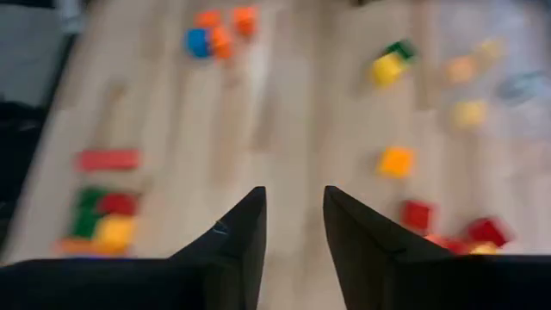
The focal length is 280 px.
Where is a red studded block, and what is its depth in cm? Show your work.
Location: (485, 232)
Edge pixels: (486, 241), (491, 219)
Size in pixels = √((491 − 486)² + (241 − 219)²) = 23 px
Actual size ≈ 2.6 cm
Distance from the camera = focal length × actual size / size in pixels = 280 × 2.6 / 23 = 31.7 cm
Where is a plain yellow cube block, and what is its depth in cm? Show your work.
Location: (115, 226)
Edge pixels: (109, 249), (119, 215)
Size in pixels = √((119 − 109)² + (249 − 215)²) = 35 px
Actual size ≈ 4.0 cm
Distance from the camera = focal length × actual size / size in pixels = 280 × 4.0 / 35 = 32.0 cm
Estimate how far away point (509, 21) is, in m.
0.43
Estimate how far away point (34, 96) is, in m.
0.40
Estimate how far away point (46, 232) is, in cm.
34.6
